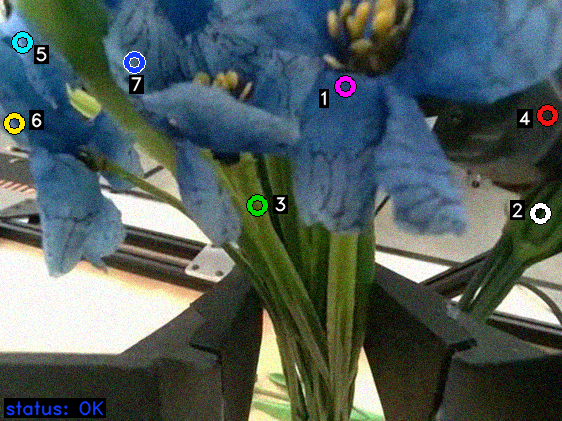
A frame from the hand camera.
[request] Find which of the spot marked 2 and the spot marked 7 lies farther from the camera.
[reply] spot marked 2
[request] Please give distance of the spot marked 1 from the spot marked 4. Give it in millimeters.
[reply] 45
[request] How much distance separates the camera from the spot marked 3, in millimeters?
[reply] 77
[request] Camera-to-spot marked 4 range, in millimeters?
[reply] 75
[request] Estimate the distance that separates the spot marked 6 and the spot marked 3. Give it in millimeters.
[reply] 48
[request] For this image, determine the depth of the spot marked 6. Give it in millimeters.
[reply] 70
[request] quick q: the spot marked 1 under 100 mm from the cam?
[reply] Yes
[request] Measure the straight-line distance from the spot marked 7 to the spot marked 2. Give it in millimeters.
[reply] 90
